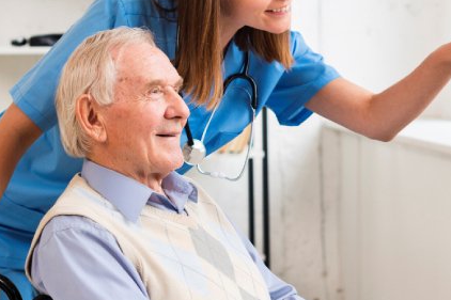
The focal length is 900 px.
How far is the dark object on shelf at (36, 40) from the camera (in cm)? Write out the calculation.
Edges: (10, 41), (59, 39)
Real size ~ 16.6 cm
Apparent size = sqrt((59 - 10)**2 + (41 - 39)**2) = 49 px
Depth = focal length * real size / apparent size = 900 * 16.6 / 49 = 304.9 cm
